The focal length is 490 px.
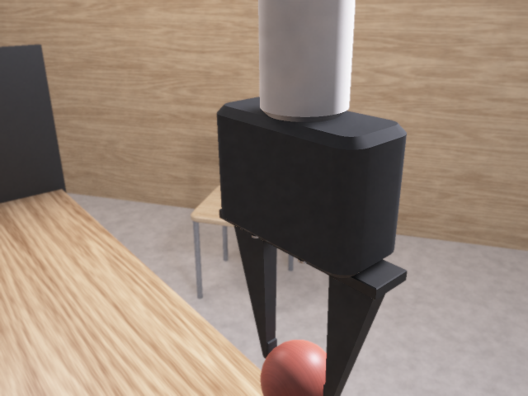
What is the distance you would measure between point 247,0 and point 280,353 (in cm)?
279.0

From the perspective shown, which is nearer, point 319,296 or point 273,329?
point 273,329

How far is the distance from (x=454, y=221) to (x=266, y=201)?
296.4 centimetres

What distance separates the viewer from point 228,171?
0.812ft

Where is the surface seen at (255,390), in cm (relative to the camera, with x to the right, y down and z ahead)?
(-1.3, 29.0, 73.5)

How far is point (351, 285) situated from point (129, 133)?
3302 millimetres

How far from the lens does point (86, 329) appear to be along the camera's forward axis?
86.4 centimetres

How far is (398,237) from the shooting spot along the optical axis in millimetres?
3058

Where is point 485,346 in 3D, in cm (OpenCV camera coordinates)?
(96.8, 64.7, 213.5)

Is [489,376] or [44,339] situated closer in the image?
[44,339]

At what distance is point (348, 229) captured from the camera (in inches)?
7.88

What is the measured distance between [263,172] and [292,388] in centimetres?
12.4

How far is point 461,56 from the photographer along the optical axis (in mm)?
2601

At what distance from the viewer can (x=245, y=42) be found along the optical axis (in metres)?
2.884

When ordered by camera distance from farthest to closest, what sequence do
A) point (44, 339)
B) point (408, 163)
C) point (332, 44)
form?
point (408, 163) → point (44, 339) → point (332, 44)

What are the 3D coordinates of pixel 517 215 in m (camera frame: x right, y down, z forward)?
(1.475, 0.103, 2.842)

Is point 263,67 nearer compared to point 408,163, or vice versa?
point 263,67

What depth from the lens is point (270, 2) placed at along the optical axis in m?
0.195

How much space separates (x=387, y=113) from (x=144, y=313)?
2240 millimetres

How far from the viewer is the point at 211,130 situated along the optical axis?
10.379 feet

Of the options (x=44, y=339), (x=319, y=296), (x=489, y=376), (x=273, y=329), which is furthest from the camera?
(x=319, y=296)

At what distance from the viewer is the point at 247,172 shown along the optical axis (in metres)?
0.236

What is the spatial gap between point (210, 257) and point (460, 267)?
140.9 centimetres
